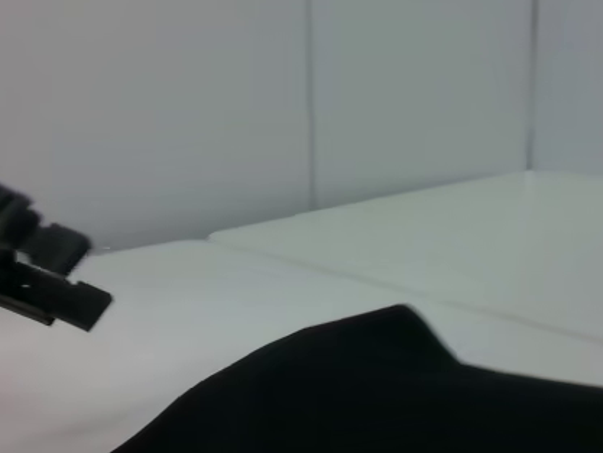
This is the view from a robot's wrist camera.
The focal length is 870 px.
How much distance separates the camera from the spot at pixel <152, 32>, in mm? Looks like 937 millimetres.
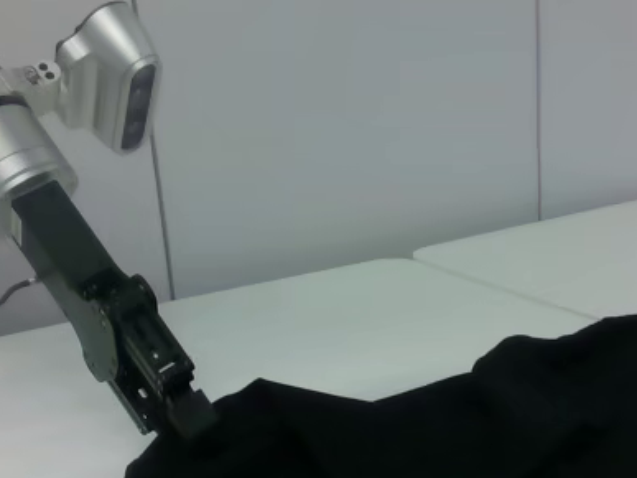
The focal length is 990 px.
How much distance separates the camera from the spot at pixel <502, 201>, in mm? Looks like 1021 millimetres.
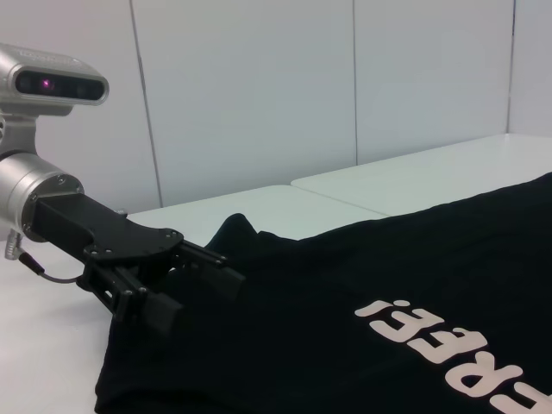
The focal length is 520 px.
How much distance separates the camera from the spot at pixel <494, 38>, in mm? Looks like 1101 millimetres.
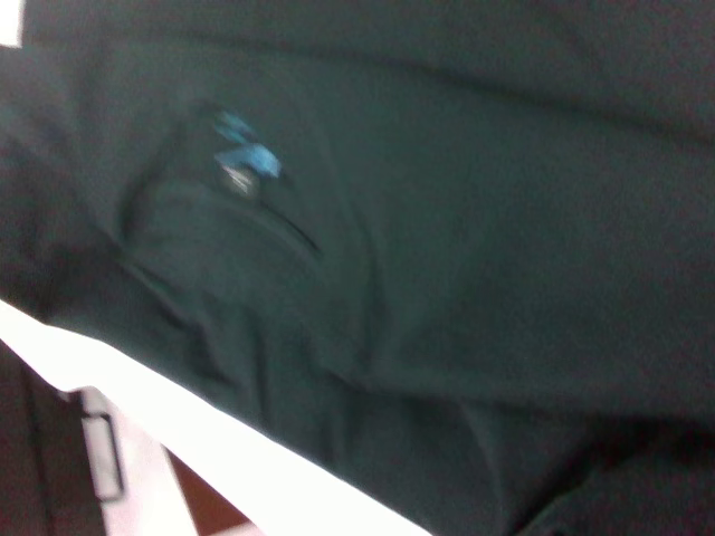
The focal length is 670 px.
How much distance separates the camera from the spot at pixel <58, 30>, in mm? Looks like 468 millimetres.
